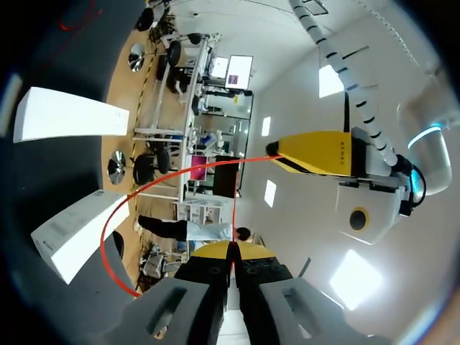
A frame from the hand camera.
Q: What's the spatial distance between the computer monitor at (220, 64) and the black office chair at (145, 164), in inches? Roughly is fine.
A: 72 inches.
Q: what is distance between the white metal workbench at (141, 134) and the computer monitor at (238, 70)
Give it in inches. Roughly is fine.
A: 68 inches.
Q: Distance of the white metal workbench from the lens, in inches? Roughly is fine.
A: 70 inches.
